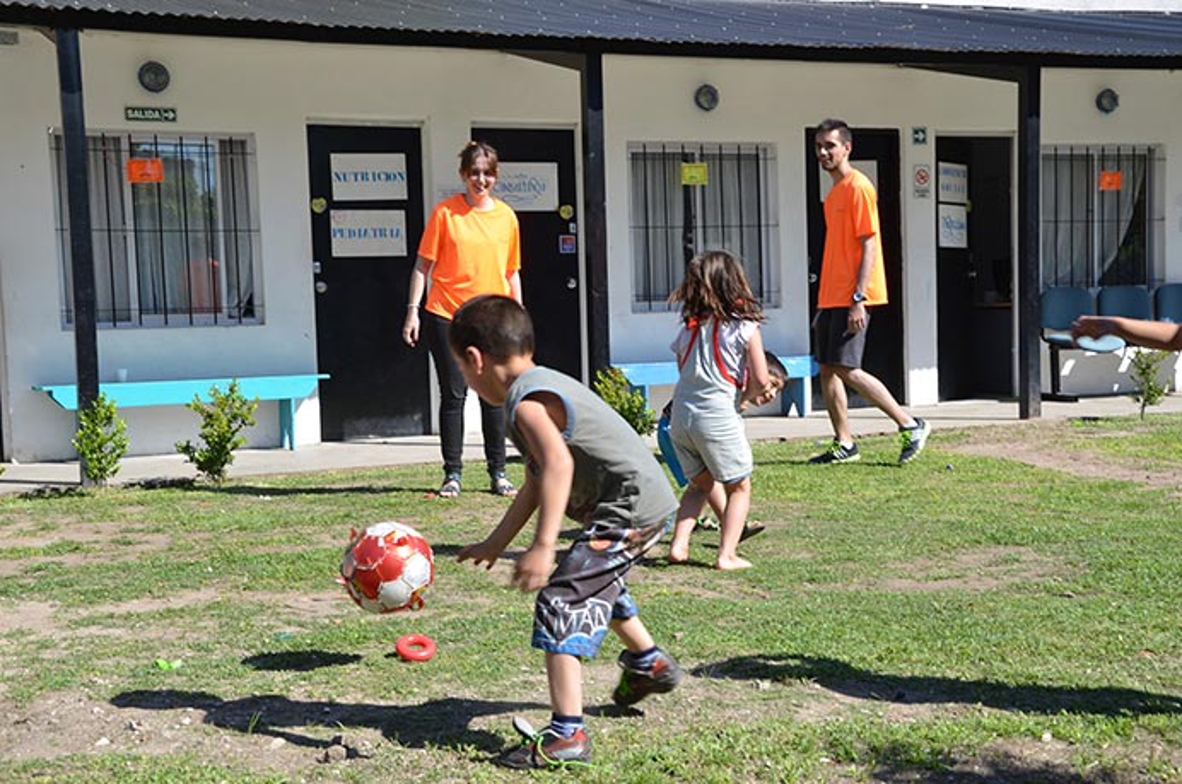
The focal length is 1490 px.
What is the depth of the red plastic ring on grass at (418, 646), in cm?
515.6
